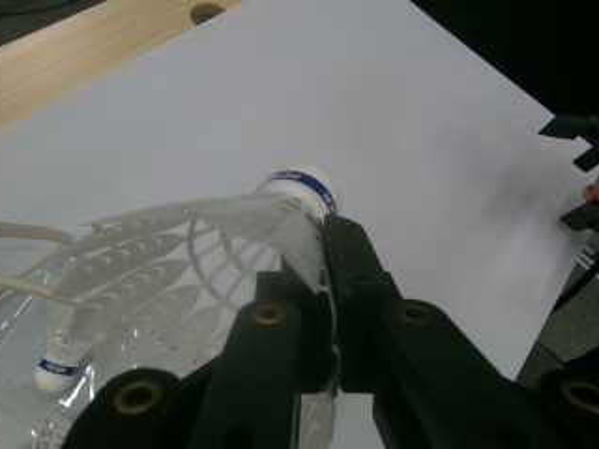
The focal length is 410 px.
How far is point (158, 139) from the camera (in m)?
0.396
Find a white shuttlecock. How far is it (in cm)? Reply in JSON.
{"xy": [68, 350], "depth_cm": 27.7}
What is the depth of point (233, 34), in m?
0.472
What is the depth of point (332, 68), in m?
0.488
